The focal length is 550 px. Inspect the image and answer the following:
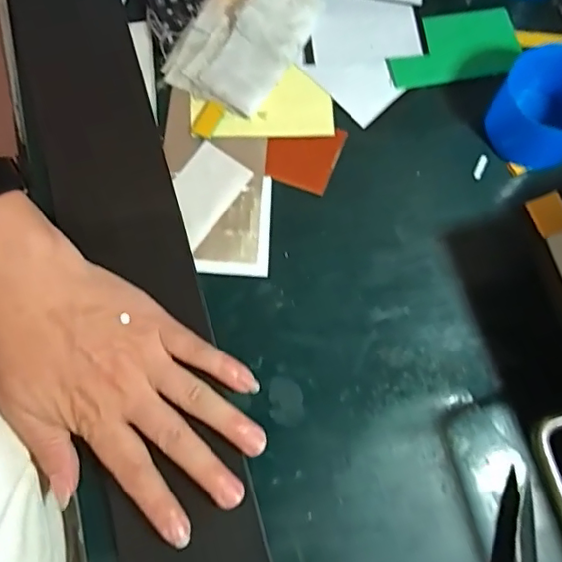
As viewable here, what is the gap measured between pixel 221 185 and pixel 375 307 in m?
0.129

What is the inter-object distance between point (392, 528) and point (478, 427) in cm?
7.7

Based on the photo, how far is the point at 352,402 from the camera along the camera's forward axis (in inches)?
13.45

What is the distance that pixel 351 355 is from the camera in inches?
13.72

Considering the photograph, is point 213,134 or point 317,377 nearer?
point 317,377

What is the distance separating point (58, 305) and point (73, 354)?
0.094 feet

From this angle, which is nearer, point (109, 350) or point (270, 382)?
point (109, 350)

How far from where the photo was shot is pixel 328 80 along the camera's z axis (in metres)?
0.396

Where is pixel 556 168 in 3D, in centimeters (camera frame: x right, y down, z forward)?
(18.4, -7.7, 38.2)

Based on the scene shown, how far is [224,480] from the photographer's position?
1.031 ft

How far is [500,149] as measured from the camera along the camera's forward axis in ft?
1.265

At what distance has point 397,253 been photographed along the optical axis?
0.365 m

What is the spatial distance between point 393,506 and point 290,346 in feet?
0.359

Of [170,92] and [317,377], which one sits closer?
[317,377]

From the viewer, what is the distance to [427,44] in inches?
15.91

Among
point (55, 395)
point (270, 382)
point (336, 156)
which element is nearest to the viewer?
point (55, 395)

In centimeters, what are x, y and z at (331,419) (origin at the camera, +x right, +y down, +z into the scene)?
(2.9, 8.3, 34.0)

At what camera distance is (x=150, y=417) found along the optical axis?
0.313 m

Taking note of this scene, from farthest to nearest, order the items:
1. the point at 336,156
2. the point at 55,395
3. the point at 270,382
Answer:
the point at 336,156, the point at 270,382, the point at 55,395

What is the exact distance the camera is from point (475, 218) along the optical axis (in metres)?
0.376

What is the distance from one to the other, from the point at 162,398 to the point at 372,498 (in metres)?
0.135

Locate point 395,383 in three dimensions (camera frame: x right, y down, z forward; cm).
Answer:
(6.8, 6.2, 34.3)

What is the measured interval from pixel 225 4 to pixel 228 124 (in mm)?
93
